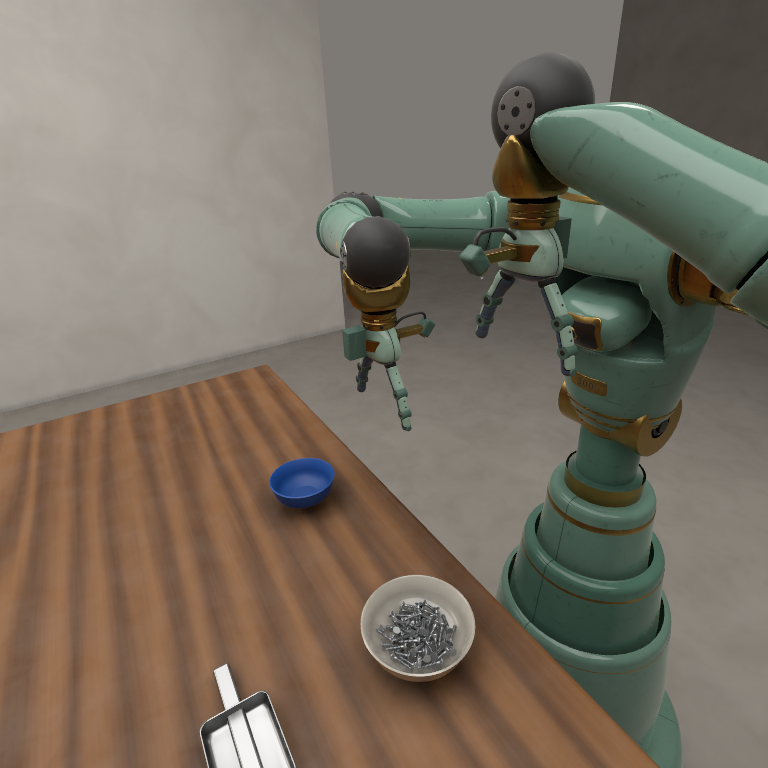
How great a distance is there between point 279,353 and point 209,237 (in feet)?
2.76

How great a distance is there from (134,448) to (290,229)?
2.61 metres

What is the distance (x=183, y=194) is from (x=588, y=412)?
277.3 centimetres

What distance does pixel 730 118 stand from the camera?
158.11 inches

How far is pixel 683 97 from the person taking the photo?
4270 mm

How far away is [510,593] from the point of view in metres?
0.92

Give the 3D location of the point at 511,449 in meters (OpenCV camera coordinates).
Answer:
(0.571, 0.293, 2.182)

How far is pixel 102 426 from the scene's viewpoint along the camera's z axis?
903 mm

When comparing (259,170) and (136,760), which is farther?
(259,170)

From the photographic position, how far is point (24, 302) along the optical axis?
2595 mm

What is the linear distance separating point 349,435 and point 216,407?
1.42 m

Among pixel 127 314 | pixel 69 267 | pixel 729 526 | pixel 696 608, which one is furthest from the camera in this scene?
pixel 127 314

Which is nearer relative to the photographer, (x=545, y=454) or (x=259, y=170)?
(x=545, y=454)

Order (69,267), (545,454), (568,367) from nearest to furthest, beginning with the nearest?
1. (568,367)
2. (545,454)
3. (69,267)

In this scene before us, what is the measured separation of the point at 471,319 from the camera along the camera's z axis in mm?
3723

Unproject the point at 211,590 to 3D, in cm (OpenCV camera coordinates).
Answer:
(-19.7, 23.6, 55.8)

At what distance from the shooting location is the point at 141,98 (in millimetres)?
2532

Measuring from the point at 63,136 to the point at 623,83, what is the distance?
4789 millimetres

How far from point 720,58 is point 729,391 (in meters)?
3.17

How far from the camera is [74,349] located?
2.80m

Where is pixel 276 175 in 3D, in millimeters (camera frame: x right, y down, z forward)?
(-665, -1290, 3016)

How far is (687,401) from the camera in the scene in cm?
248.2

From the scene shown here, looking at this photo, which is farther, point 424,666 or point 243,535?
point 243,535
